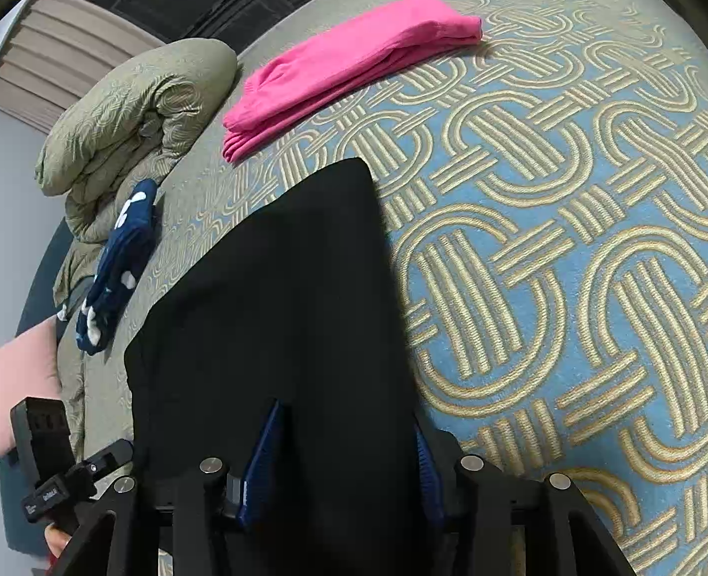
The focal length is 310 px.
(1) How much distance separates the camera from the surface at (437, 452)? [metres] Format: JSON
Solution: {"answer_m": 0.079}
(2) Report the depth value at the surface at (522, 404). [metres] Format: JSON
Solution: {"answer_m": 0.084}
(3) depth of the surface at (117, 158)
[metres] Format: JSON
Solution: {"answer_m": 0.597}
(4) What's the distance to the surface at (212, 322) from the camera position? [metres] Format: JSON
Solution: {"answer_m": 0.185}
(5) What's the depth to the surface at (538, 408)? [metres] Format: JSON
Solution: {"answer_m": 0.080}
